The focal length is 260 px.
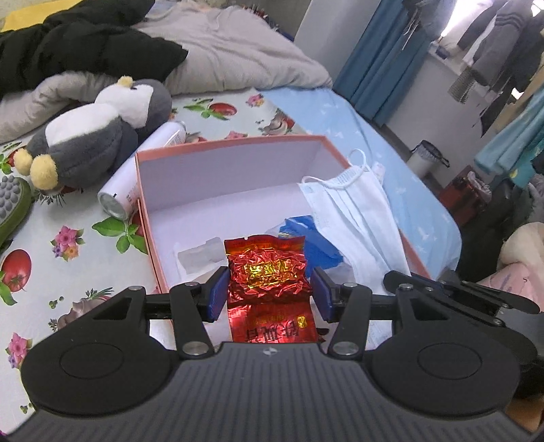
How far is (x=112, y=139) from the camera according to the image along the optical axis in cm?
32.2

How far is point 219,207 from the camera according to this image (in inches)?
16.03

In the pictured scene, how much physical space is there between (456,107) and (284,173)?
1997mm

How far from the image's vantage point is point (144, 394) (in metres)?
0.039

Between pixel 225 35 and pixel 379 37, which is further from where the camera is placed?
pixel 379 37

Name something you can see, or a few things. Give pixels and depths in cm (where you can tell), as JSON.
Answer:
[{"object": "crinkled red foil packet", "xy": [269, 272], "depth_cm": 14.9}, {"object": "green massage brush", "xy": [14, 204]}, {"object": "orange box", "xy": [231, 145], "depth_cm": 34.4}, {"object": "mask", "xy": [357, 211], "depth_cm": 23.7}, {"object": "white spray can", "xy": [132, 180]}, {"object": "clear packet", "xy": [197, 255]}]

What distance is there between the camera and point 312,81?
81.2cm

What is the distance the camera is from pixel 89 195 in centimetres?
33.7

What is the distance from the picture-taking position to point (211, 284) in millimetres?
111

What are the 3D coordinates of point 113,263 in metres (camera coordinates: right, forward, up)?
(-0.217, 0.298, -0.068)

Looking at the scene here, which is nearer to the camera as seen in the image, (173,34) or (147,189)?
(147,189)

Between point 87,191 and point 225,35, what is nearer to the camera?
point 87,191

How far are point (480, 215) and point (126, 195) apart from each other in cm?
176.1

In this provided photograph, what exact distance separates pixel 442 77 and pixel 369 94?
27.66 inches

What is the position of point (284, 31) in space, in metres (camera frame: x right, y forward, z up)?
(0.098, 1.582, 1.399)

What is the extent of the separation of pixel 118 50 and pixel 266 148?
1.249ft

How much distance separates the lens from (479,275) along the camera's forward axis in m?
1.085

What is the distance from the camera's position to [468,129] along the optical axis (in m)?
1.505
